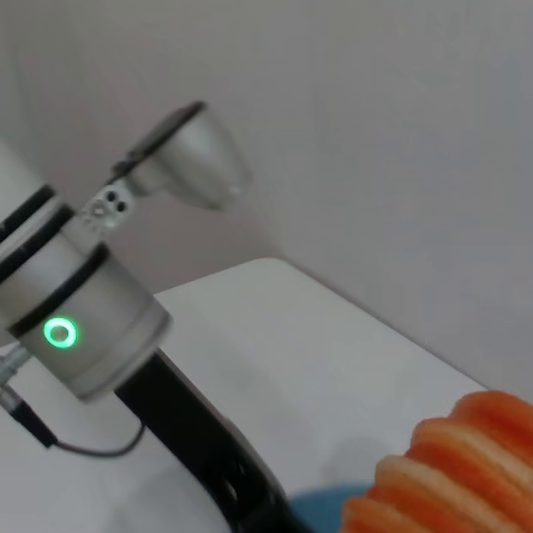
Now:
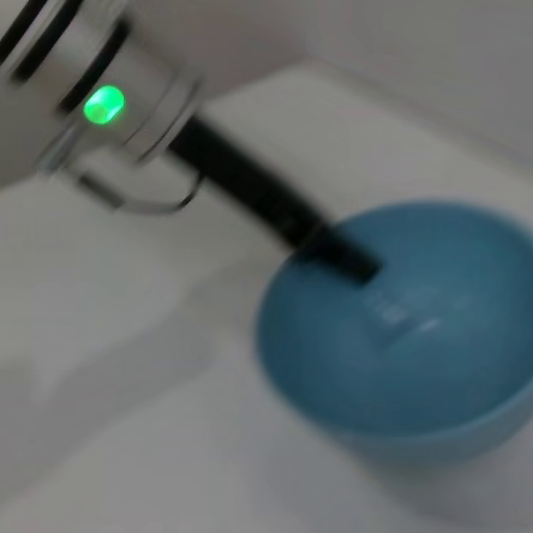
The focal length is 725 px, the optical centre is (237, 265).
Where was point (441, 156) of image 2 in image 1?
[383, 387]
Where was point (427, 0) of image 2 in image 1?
[370, 239]
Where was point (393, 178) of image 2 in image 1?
[336, 406]
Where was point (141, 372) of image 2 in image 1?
out of view
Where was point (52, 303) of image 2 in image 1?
out of view
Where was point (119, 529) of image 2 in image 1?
out of view
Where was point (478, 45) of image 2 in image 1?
[418, 284]
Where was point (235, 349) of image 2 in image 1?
out of view
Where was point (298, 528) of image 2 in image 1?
out of view
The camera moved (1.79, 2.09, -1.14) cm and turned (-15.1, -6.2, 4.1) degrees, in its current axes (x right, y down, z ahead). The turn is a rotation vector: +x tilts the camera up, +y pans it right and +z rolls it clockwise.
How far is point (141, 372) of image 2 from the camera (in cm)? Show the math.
Same point in image 1: out of view, so can't triangulate
Estimated depth ≈ 46.6 cm
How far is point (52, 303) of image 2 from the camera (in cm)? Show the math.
Same point in image 1: out of view, so can't triangulate
Estimated depth ≈ 53.7 cm
